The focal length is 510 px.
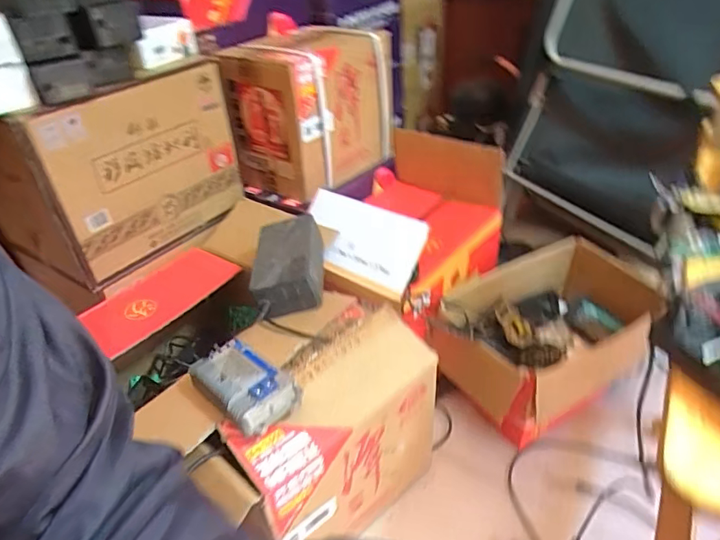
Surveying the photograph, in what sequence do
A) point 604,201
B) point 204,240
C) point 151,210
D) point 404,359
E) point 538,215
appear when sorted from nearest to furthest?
point 404,359 → point 151,210 → point 204,240 → point 604,201 → point 538,215

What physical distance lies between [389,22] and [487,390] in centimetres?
91.3

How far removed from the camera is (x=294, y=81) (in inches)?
36.87

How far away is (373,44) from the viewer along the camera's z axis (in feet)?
3.43

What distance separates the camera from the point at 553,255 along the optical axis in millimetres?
1065

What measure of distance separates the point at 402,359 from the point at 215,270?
45.7cm

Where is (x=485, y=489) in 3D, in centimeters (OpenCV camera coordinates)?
(21.6, 37.7, 88.3)

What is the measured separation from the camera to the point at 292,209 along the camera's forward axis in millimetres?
1030

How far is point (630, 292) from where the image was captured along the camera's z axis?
3.560ft

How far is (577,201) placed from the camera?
1217 mm

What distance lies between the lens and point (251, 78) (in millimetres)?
963

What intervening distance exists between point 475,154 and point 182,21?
61.2 centimetres

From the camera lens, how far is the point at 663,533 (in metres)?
0.67

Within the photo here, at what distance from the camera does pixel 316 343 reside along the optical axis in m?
0.76

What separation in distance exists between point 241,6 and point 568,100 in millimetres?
703

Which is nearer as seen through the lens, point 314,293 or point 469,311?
point 314,293

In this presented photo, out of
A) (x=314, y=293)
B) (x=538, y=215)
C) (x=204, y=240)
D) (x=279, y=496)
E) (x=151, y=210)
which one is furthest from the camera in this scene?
(x=538, y=215)

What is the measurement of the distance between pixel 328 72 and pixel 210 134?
0.837 feet

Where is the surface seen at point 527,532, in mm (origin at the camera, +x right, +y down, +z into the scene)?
(265, 415, 812)

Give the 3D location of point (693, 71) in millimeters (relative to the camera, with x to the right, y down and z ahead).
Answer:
(774, -461, 1192)

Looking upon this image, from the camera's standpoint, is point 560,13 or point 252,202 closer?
point 252,202

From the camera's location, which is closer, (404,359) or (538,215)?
(404,359)

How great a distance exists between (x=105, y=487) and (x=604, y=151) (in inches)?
43.29
